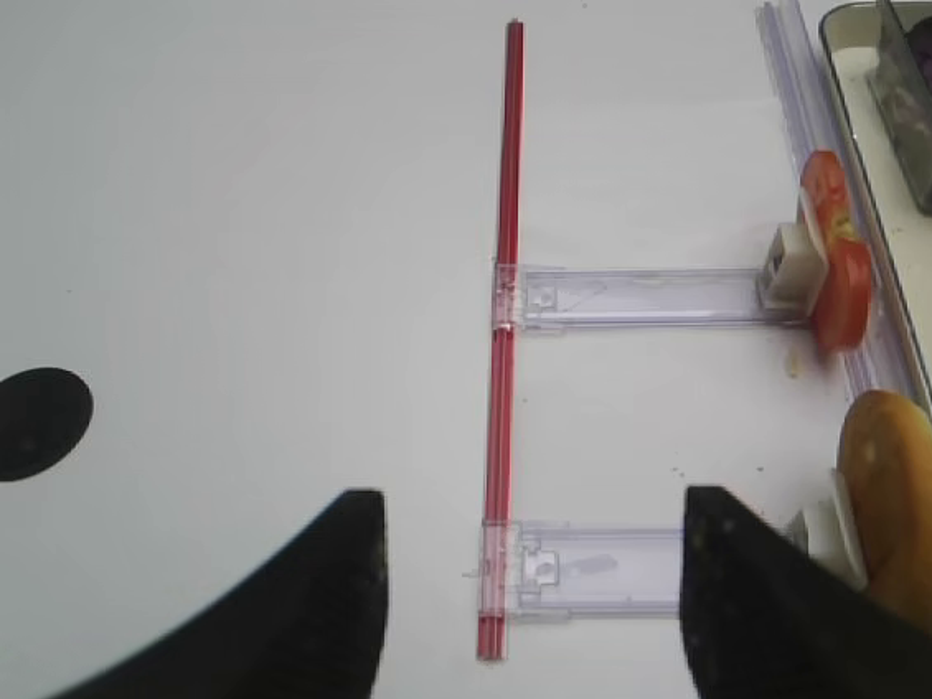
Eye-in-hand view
How far should I advance the hand so its fingertips are level with the red strip at pixel (500, 424)?
a: 23 cm
b: 45 cm
c: 12 cm
d: 86 cm
Answer:
a
Is the red strip at pixel (500, 424) positioned to the left or right of the gripper in this frame?
a: left
b: right
Answer:
a
